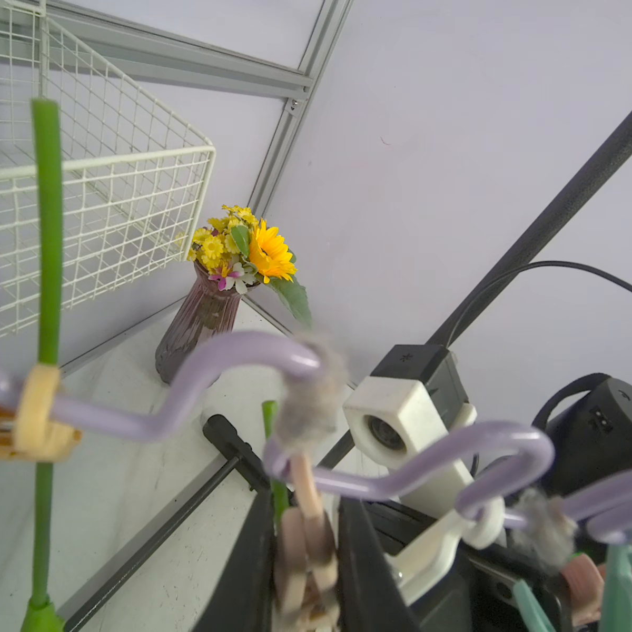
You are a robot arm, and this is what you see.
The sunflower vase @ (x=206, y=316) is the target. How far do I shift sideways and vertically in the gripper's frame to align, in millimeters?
The gripper should go 140 mm to the left and 135 mm down.
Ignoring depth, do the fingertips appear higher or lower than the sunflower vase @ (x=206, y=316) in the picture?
The fingertips are lower in the picture.
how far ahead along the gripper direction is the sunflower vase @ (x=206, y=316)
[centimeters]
Looks like 36.4 cm.
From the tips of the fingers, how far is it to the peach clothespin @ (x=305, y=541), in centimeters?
Around 1.5 cm to the peach clothespin @ (x=305, y=541).
